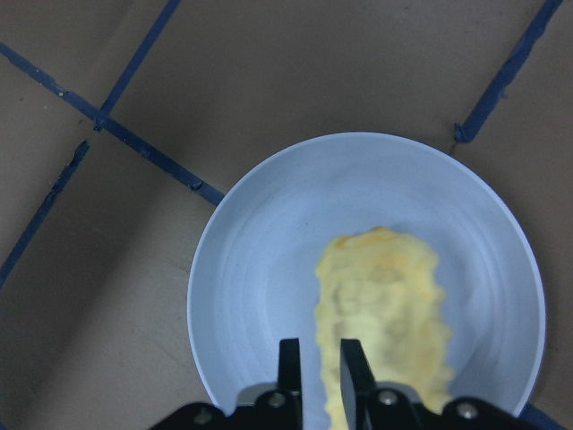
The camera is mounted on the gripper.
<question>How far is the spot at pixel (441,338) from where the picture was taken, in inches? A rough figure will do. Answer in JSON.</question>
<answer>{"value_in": 8}</answer>
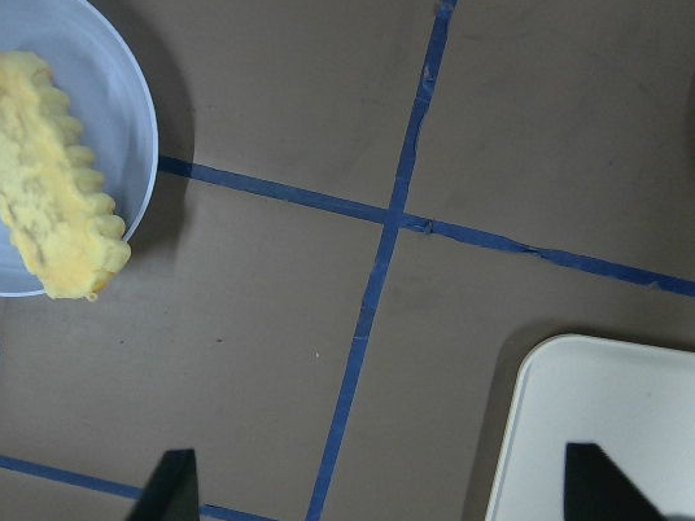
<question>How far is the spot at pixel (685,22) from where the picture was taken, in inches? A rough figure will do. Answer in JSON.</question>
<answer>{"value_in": 14}</answer>
